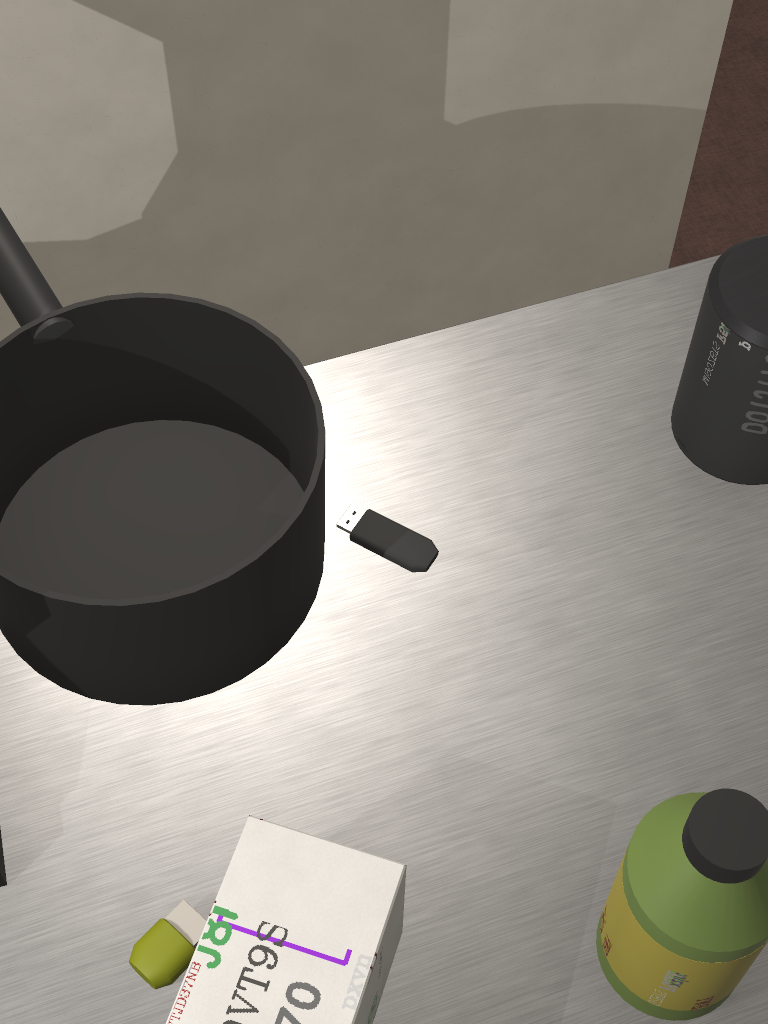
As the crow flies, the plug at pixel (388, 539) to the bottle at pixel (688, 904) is 25.8 centimetres.
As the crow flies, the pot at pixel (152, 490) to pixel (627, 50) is 63.2 centimetres.
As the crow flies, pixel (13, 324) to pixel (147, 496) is 49.2 centimetres.
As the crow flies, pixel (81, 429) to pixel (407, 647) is 20.4 centimetres.
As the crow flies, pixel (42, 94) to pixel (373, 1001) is 68.5 centimetres.
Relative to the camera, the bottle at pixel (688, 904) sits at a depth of 52.9 centimetres.
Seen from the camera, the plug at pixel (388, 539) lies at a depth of 72.8 centimetres.
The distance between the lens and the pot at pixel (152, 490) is 74.6 centimetres.
